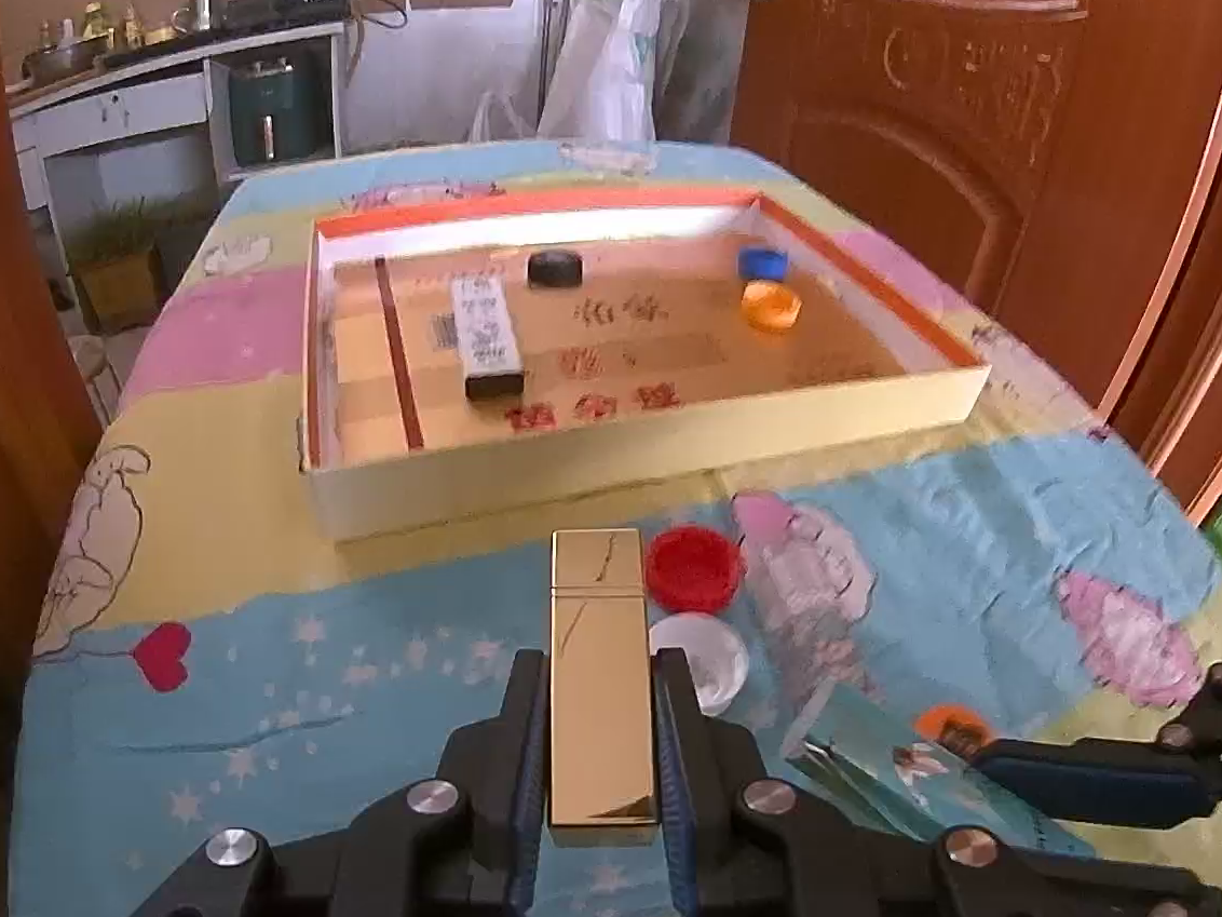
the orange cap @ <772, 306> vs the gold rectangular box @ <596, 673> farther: The orange cap.
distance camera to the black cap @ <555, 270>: 33.2 centimetres.
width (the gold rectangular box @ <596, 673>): 1.7 centimetres.
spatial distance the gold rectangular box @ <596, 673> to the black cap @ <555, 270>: 26.7 centimetres.
